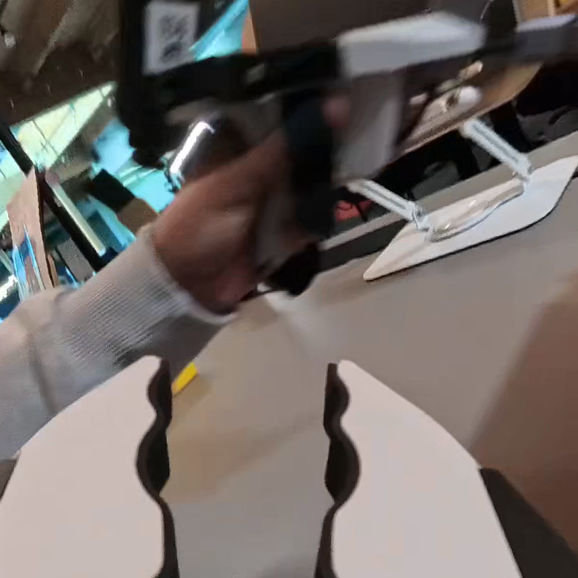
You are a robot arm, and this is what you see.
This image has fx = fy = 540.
The point at (x=129, y=117) sits 30.8 centimetres from the camera.
The point at (x=13, y=221) appears at a camera distance of 162.0 centimetres.
The point at (x=455, y=144) sits 231.9 centimetres from the camera.
Looking through the camera, the point at (x=350, y=124) is about 26.8 centimetres away.
Looking through the camera, the point at (x=148, y=83) is about 29.9 centimetres away.
From where the picture was taken, the point at (x=330, y=405) is about 11.8 centimetres away.
